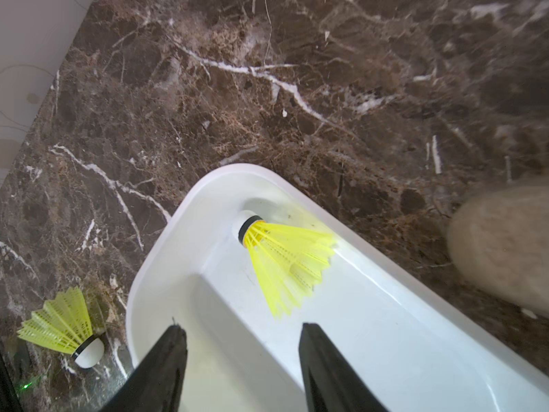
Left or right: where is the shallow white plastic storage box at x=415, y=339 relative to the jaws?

right

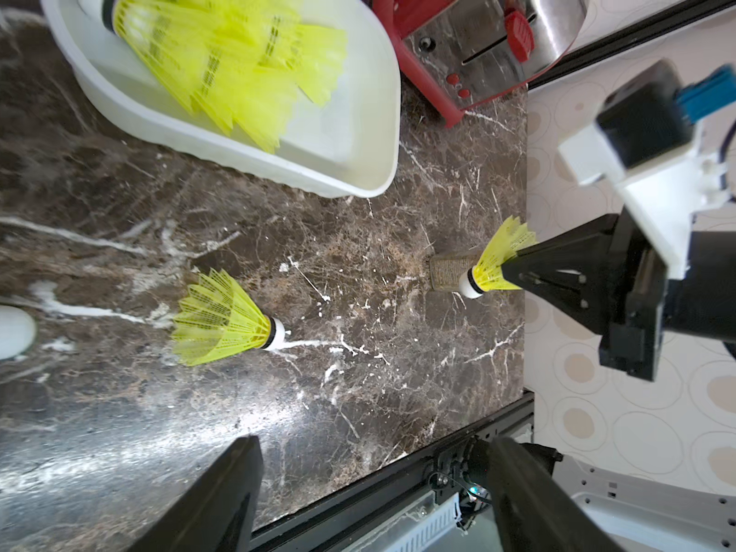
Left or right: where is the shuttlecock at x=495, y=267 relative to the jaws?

right

